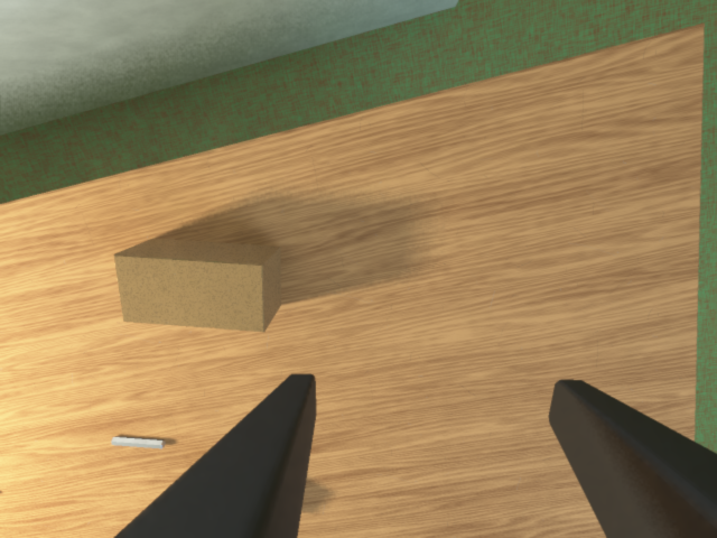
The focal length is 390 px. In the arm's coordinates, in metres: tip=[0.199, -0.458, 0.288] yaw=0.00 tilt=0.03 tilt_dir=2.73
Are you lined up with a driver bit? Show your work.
Driver bit: pixel (138, 442)
Where the gripper would land: (398, 226)
Offset right in the picture ≈ -0.262 m
Offset up in the picture ≈ -0.232 m
Picture right, in the arm's axes = (cos(yaw), sin(yaw)) = (cos(0.00), sin(0.00)) = (1.000, 0.000)
Picture up, in the arm's axes = (-sin(yaw), cos(yaw)) = (0.000, 1.000)
Move = offset right × picture right + offset up × picture up = -0.262 × (1.000, 0.000) + (-0.232) × (0.000, 1.000) = (-0.262, -0.232) m
Target = tip + move = (0.199, -0.458) + (-0.262, -0.232) = (-0.063, -0.690) m
Length of the move = √((-0.262)² + (-0.232)²) = 0.350 m
Lined up (within 0.02 m)? 0.350 ≥ 0.02, so no
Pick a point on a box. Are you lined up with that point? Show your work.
Box: pixel (199, 284)
Where the gripper would land: (398, 226)
Offset right in the picture ≈ -0.151 m
Offset up in the picture ≈ -0.036 m
Picture right, in the arm's axes = (cos(yaw), sin(yaw)) = (cos(0.00), sin(0.00)) = (1.000, 0.000)
Picture up, in the arm's axes = (-sin(yaw), cos(yaw)) = (0.000, 1.000)
Move = offset right × picture right + offset up × picture up = -0.151 × (1.000, 0.000) + (-0.036) × (0.000, 1.000) = (-0.151, -0.036) m
Target = tip + move = (0.199, -0.458) + (-0.151, -0.036) = (0.048, -0.494) m
Length of the move = √((-0.151)² + (-0.036)²) = 0.155 m
Lined up (within 0.02 m)? 0.155 ≥ 0.02, so no
